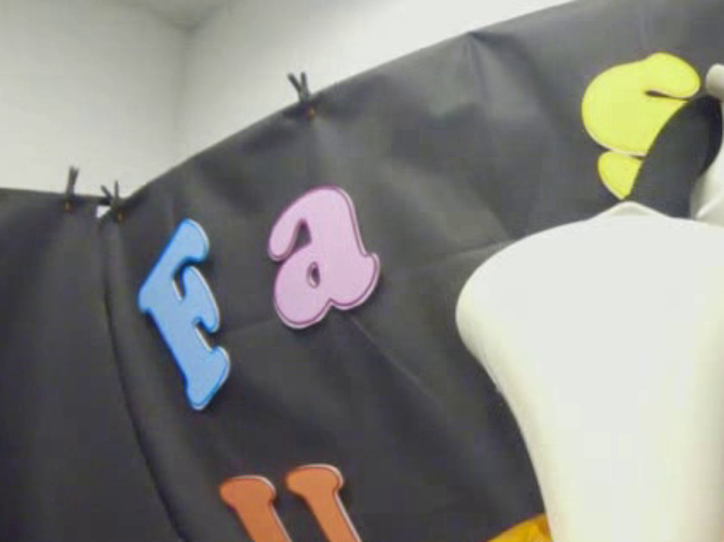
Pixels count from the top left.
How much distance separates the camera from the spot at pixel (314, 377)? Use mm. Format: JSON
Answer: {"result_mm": 837}
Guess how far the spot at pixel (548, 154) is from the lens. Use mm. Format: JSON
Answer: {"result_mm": 693}
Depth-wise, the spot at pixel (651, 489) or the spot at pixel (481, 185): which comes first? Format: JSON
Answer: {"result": "spot at pixel (651, 489)"}
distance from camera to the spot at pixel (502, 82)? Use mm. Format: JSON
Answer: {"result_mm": 753}
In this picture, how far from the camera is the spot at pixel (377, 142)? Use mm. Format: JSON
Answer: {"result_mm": 832}
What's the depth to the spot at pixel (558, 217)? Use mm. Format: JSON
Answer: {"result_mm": 667}
